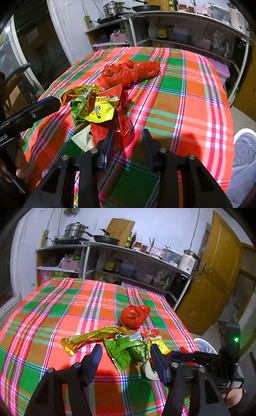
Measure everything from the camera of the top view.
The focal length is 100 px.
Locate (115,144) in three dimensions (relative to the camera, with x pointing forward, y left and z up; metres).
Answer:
(0.113, 0.015, -0.045)

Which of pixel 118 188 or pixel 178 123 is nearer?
pixel 118 188

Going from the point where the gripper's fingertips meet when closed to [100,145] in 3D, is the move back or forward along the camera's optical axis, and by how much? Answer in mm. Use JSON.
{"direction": "back", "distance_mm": 44}

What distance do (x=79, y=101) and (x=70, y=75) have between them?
281mm

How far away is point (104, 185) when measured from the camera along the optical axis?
3.59 inches

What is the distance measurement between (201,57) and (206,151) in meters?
0.308

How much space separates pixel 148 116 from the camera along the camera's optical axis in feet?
0.472

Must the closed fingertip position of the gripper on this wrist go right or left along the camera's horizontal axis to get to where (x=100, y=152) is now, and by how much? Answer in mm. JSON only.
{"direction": "left", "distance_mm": 24}

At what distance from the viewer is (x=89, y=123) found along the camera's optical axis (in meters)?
0.158

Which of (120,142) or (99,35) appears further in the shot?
(99,35)

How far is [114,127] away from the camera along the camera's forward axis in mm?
124

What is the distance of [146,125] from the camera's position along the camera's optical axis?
135mm

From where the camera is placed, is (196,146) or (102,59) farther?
(102,59)

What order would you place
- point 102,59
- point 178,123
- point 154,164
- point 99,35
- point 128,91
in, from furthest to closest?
point 99,35 → point 102,59 → point 128,91 → point 178,123 → point 154,164

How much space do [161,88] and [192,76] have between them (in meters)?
0.091

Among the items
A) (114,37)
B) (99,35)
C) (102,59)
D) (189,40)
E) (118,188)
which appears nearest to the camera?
(118,188)

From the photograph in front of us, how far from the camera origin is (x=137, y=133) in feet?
0.432

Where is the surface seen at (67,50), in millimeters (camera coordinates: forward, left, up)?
(975, 800, 765)

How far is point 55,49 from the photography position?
1.534 m

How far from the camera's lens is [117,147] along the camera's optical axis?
0.382 ft

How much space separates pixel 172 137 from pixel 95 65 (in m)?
0.330

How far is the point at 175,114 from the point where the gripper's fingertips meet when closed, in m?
0.076

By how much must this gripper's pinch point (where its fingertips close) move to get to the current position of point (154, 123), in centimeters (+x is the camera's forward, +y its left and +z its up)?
(0.5, -3.7, 1.4)

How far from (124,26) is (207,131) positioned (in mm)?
1054

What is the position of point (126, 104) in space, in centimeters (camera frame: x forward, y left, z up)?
(17.0, 0.2, 0.6)

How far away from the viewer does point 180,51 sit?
270 millimetres

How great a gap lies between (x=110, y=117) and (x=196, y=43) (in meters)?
1.069
